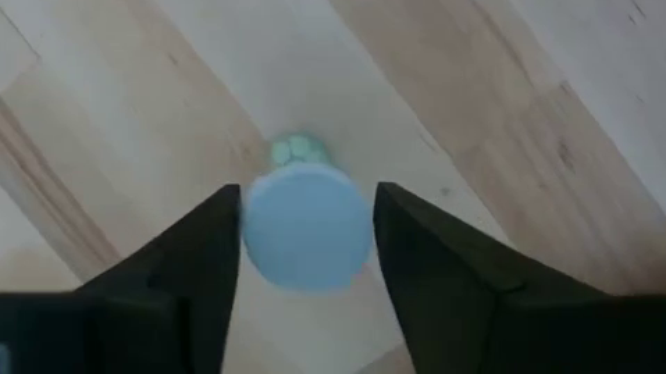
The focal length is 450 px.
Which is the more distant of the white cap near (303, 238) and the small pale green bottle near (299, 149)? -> small pale green bottle
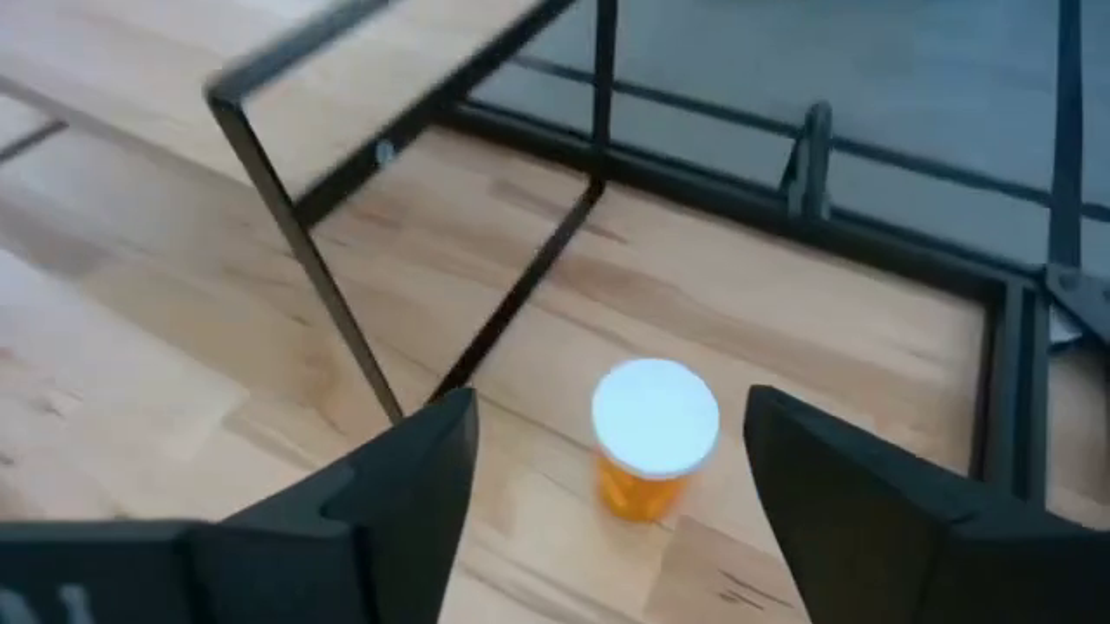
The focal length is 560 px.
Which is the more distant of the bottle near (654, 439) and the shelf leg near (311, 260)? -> bottle
